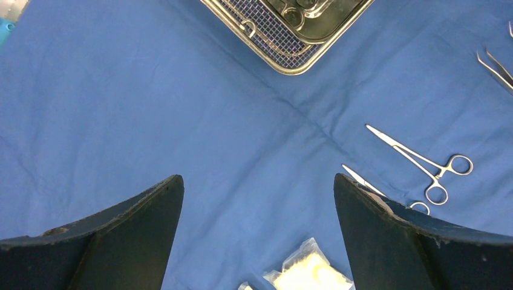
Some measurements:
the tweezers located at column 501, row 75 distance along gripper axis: 17 cm
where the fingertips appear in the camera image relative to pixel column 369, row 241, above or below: Above
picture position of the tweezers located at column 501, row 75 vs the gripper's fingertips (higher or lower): Higher
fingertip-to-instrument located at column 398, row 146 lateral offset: 18 cm to the right
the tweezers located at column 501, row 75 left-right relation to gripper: Right
